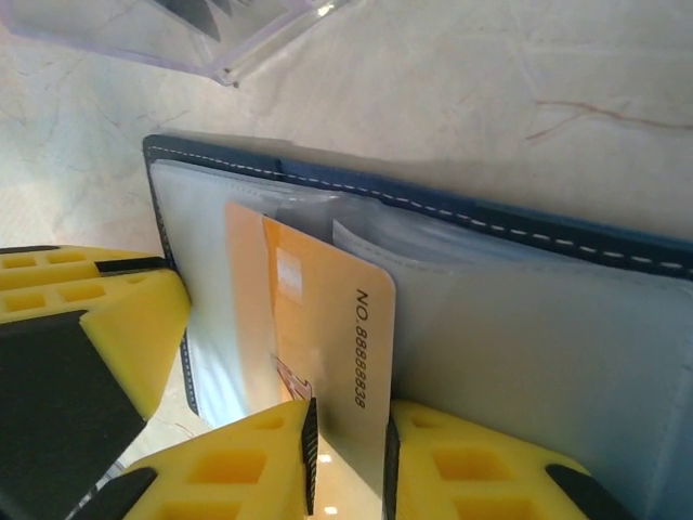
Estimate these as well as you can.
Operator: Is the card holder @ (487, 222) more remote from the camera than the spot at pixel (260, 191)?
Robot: no
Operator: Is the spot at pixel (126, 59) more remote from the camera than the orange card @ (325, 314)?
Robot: yes
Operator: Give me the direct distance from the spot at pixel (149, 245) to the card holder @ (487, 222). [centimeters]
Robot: 12.2
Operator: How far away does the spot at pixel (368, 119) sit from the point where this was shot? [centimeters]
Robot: 7.9
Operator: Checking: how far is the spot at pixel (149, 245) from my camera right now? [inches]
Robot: 5.9
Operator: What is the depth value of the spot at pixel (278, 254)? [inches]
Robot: 3.6
